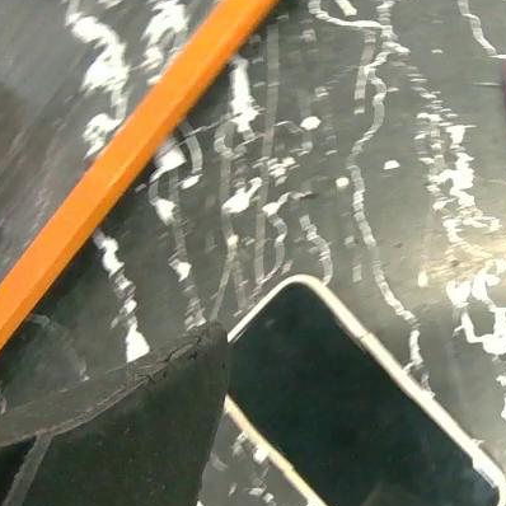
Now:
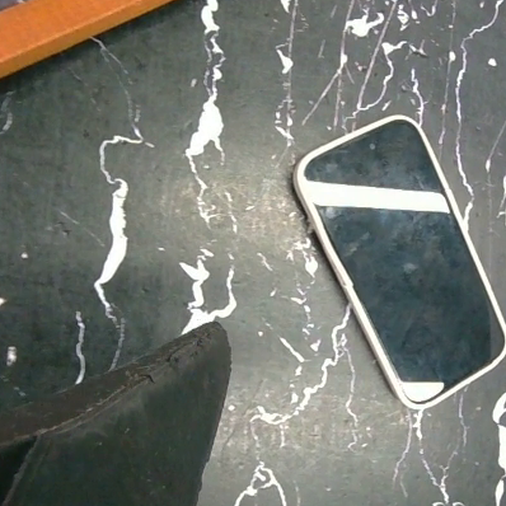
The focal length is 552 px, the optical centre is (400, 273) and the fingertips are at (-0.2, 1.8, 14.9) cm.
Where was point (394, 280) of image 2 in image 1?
[335, 453]
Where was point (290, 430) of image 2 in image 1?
out of view
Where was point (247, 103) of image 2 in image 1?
[161, 320]
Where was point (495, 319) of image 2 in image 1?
[471, 465]
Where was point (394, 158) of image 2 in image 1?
[295, 325]
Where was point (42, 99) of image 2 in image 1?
[20, 380]
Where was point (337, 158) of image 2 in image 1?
[239, 347]
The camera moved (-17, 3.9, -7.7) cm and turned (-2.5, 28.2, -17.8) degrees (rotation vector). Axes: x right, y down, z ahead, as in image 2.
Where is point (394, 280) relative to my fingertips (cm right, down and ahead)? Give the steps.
Same point in image 1: (335, 453)
Lens distortion: small
Corrected for the turn = (335, 453) rotated by (2.5, -28.2, 17.8) degrees = (-44, 382)
Parallax in x = -44 - 394 = -438 px
Pixels from centre = -44 - 400 = -444 px
Depth = (focal length * move right - pixels from centre * move ahead) / parallax = (552 * (-17) - (-444) * (-7.7)) / (-438) = (-9384 - 3418.8) / (-438) = -12802.8 / (-438) = 29.2 cm
Right of the camera = (x - centre x) * depth / focal length = (394 - 400) * 29.2 / 552 = -0.3 cm
Down from the camera = (y - centre y) * depth / focal length = (280 - 273) * 29.2 / 552 = 0.4 cm
From the fingertips = (right, down, depth) - fingertips = (-0.3, 0.4, 29.2) - (-0.2, 1.8, 14.9) = (-0.1, -1.4, 14.3) cm
If I closed now, would that point be between the fingertips? no
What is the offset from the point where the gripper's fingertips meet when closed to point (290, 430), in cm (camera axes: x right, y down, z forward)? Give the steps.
Same point in image 1: out of view, so can't triangulate
Depth by eye ~ 28.7 cm
Right of the camera = (x - centre x) * depth / focal length = (290 - 400) * 28.7 / 552 = -5.7 cm
Down from the camera = (y - centre y) * depth / focal length = (430 - 273) * 28.7 / 552 = 8.2 cm
From the fingertips = (right, down, depth) - fingertips = (-5.7, 8.2, 28.7) - (-0.2, 1.8, 14.9) = (-5.5, 6.4, 13.8) cm
If I closed now, would that point be between the fingertips? no
